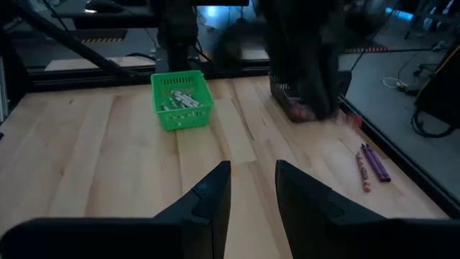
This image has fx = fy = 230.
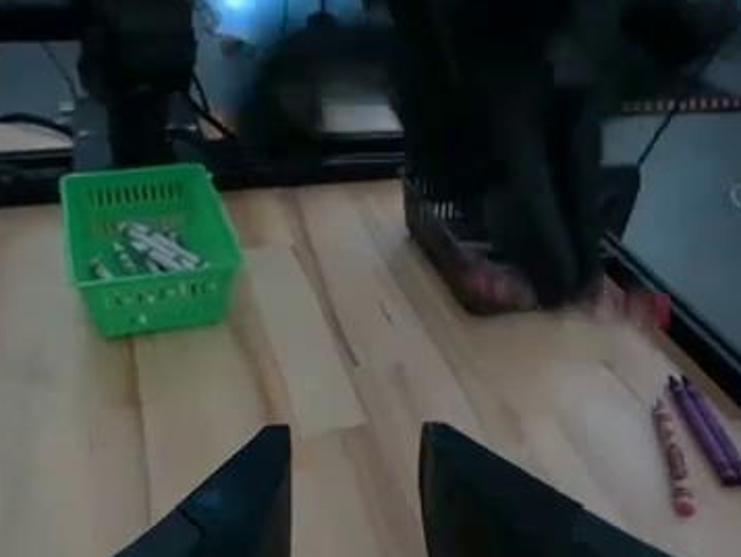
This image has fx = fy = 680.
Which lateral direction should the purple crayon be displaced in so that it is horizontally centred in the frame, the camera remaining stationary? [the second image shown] Left.
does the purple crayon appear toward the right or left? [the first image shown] Right.
